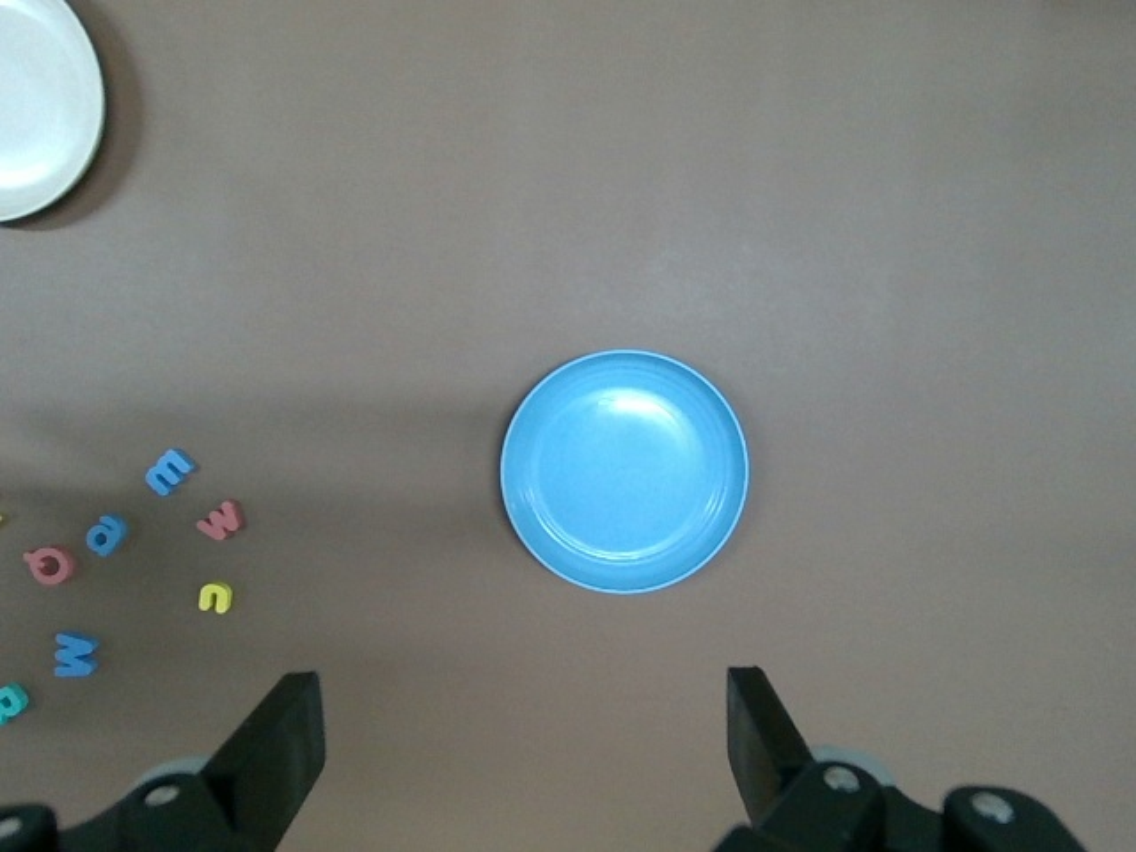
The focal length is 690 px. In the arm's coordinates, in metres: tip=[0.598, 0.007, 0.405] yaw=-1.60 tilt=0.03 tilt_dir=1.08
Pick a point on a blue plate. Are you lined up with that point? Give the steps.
Blue plate: pixel (625, 462)
Where the gripper would land: (568, 451)
Error right in the image ≈ 0.046 m
Error up in the image ≈ -0.010 m
Image right, in the arm's axes = (cos(yaw), sin(yaw)) = (cos(-1.60), sin(-1.60)) = (-0.029, -1.000)
Image up, in the arm's axes = (-sin(yaw), cos(yaw)) = (1.000, -0.029)
Move = error right * image right + error up * image up = 0.046 * (-0.029, -1.000) + (-0.010) * (1.000, -0.029) = (-0.011, -0.046) m
Target = tip + move = (0.598, 0.007) + (-0.011, -0.046) = (0.587, -0.039) m
Length of the move = sqrt((-0.011)^2 + (-0.046)^2) = 0.047 m
Lined up (within 0.02 m)? 0.047 >= 0.02, so no
